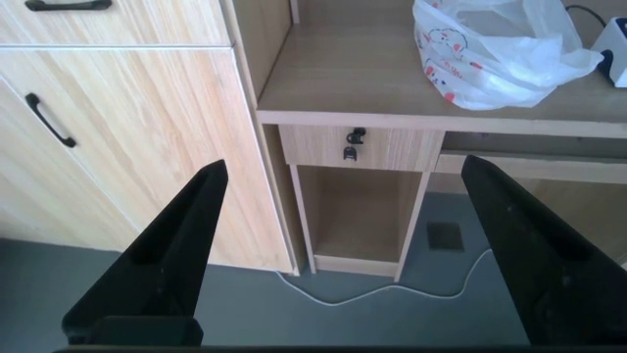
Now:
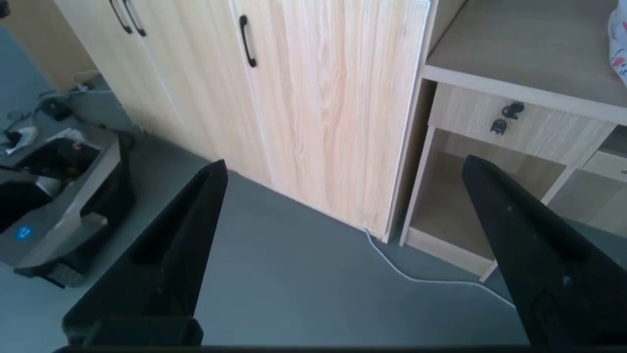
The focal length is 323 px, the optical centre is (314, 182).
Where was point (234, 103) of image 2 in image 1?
[73, 186]
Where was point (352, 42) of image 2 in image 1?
[171, 102]
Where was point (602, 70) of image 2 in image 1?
[421, 79]
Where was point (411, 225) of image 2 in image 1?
[315, 252]
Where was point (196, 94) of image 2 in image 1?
[21, 186]
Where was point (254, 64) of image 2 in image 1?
[72, 143]
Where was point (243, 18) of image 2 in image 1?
[31, 96]
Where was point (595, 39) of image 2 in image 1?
[409, 48]
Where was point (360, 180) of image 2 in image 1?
[245, 230]
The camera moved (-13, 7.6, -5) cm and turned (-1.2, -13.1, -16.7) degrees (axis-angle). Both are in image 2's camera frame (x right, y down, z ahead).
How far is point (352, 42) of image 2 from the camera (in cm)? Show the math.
Match in image 1: (171, 102)
Lens distortion: small
Corrected for the turn = (171, 102) rotated by (1.2, 13.1, 16.7) degrees = (279, 75)
Disparity in x = 279 - 352 = -73 px
Pixels from centre = 279 - 314 = -35 px
Depth = (focal length * move right - pixels from centre * move ahead) / disparity = (323 * (-13) - (-35) * (-5)) / (-73) = (-4199 - 175) / (-73) = -4374 / (-73) = 59.9 cm
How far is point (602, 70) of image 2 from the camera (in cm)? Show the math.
Match in image 1: (421, 79)
Lens distortion: small
Corrected for the turn = (421, 79) rotated by (1.2, 13.1, 16.7) degrees = (543, 110)
Disparity in x = 543 - 602 = -59 px
Pixels from centre = 543 - 314 = 229 px
Depth = (focal length * move right - pixels from centre * move ahead) / disparity = (323 * (-13) - 229 * (-5)) / (-59) = (-4199 - (-1145)) / (-59) = -3054 / (-59) = 51.8 cm
